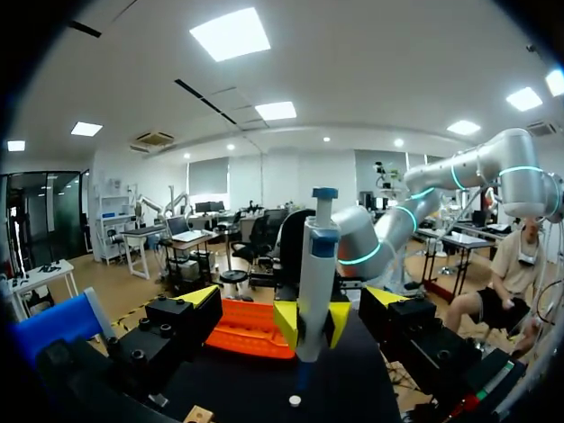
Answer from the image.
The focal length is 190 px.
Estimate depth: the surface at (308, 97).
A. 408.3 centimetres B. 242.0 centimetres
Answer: B
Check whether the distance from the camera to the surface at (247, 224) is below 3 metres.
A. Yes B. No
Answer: B
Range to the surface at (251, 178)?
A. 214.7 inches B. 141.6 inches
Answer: A
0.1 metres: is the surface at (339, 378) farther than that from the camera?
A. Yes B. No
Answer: A
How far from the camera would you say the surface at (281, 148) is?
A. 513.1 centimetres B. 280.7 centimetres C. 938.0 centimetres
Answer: A
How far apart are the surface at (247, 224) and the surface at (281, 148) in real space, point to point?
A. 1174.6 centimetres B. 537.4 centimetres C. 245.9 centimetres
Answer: C
